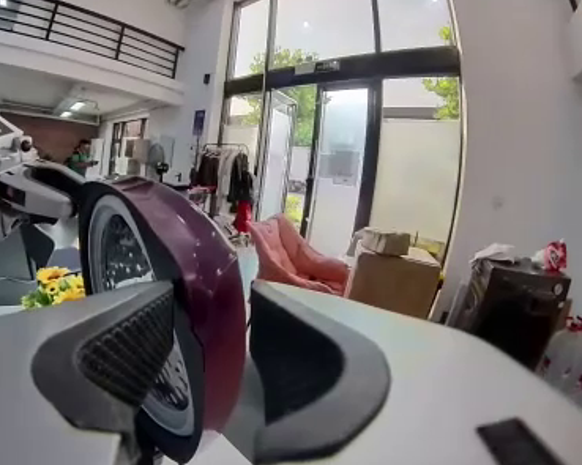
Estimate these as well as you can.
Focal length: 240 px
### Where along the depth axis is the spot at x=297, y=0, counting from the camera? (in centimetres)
The spot at x=297, y=0 sits about 272.2 cm away.

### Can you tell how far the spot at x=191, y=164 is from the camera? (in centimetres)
Somewhere near 386.5 cm.

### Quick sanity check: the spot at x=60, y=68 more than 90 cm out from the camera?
yes

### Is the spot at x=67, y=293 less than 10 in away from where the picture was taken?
no

